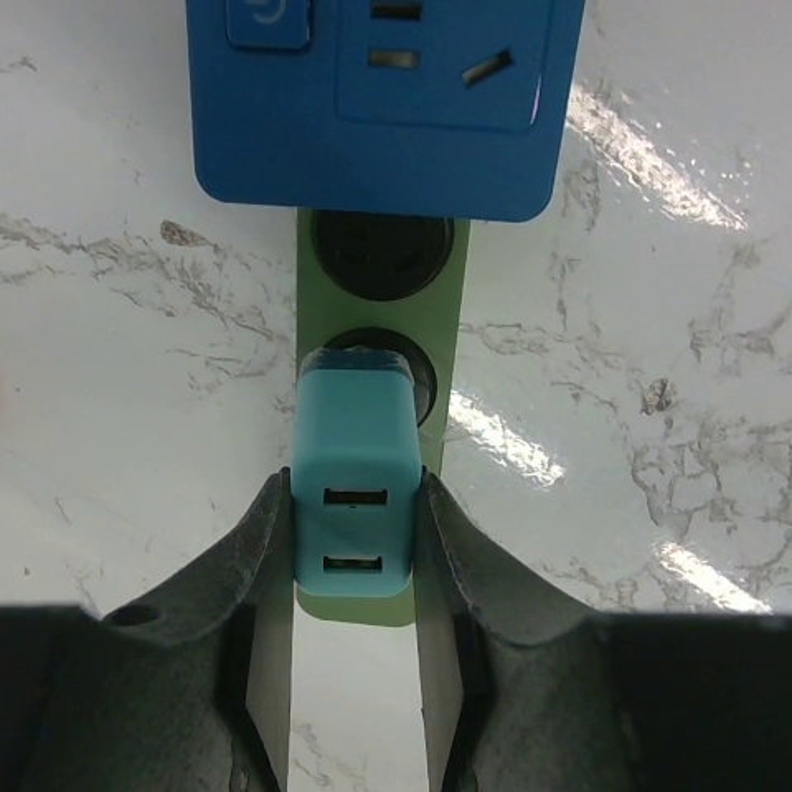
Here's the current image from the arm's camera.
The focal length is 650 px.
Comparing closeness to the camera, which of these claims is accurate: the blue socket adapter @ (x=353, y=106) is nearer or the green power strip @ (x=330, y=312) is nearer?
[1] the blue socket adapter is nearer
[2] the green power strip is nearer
[1] the blue socket adapter is nearer
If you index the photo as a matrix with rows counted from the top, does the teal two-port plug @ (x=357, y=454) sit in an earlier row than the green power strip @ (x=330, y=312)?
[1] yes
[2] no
[2] no
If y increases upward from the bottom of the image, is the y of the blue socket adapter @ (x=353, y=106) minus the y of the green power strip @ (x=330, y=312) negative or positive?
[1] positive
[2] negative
[1] positive
